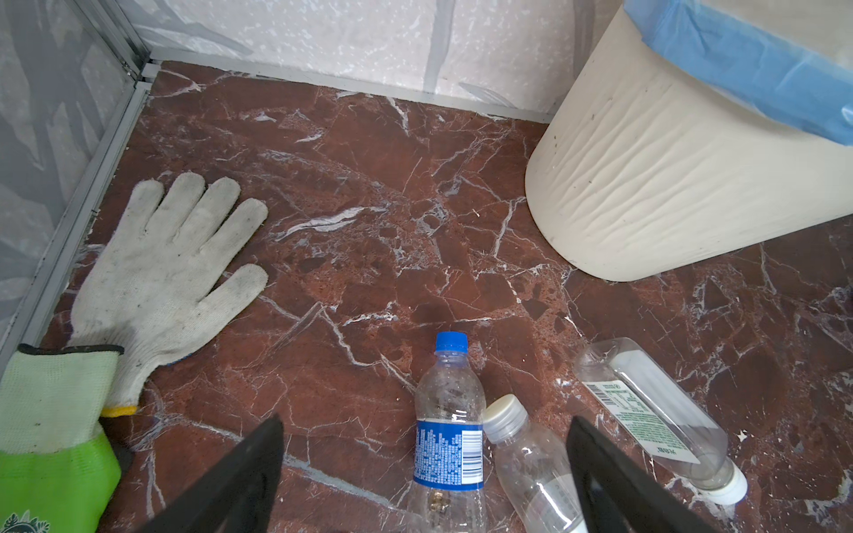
<question>What's the left-right separation from the fingertips to the bottle at (685, 441)?</question>
<answer>0.230 meters to the right.</answer>
<question>What's the left-right separation from the fingertips to the white glove at (143, 306)?</question>
<answer>0.248 meters to the left.</answer>
<question>After a 0.07 meters push forward along its pointing axis, is the end effector still shy of the bottle at (685, 441)? Reply YES or NO.</question>
<answer>YES.</answer>
<question>What advance is still needed to bring the fingertips level with the white glove at (143, 306)?</question>
<answer>About 0.164 meters.</answer>
